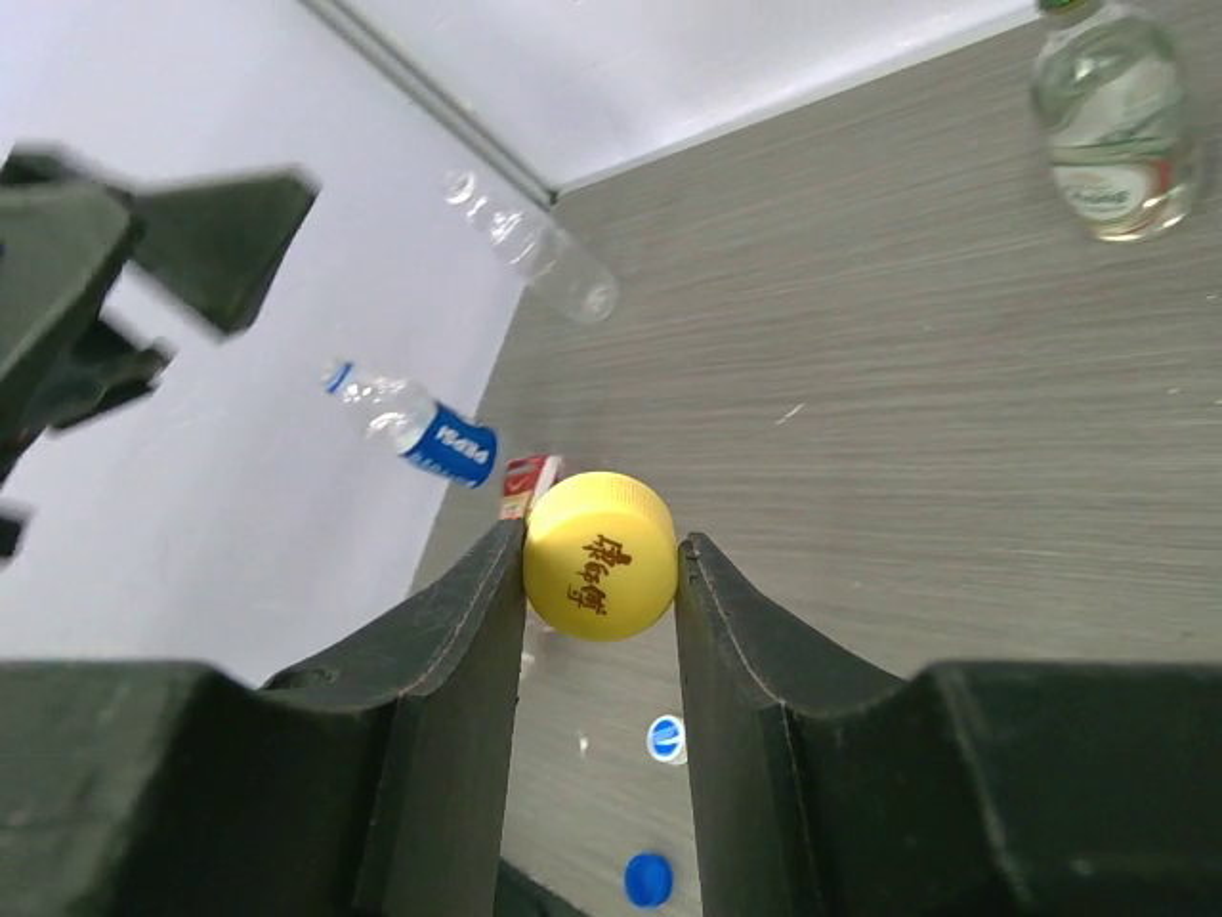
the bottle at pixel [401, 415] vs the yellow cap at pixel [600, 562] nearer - the yellow cap
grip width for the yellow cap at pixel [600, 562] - 2.7cm
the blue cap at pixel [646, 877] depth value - 47.0cm
